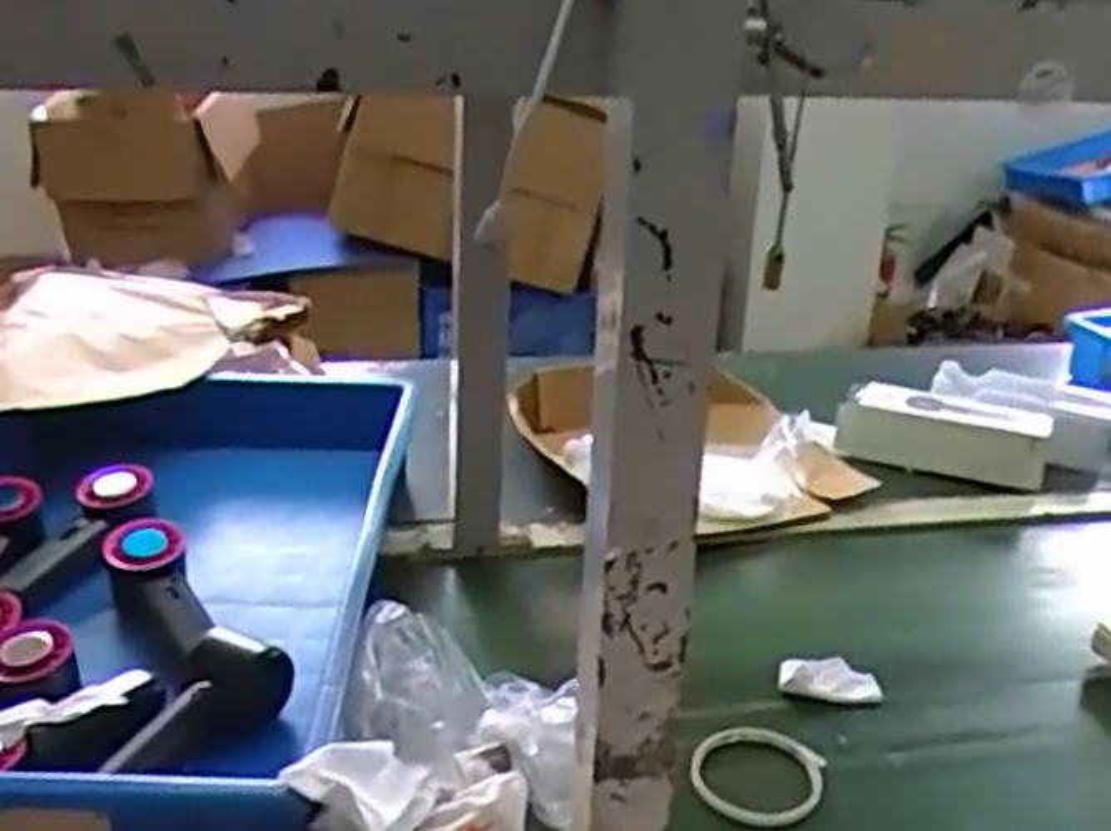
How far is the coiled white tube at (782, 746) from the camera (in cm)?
75.2
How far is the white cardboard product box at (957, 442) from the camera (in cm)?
117.4
